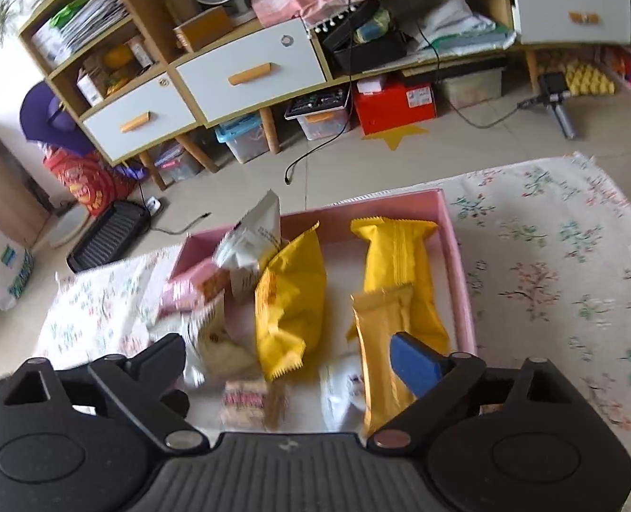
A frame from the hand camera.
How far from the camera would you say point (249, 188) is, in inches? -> 38.9 in
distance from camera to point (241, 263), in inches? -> 10.8 in
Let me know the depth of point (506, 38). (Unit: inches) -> 26.6 in
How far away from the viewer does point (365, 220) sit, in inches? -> 11.4 in
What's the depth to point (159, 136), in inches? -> 37.4 in
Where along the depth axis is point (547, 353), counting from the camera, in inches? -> 8.0 in
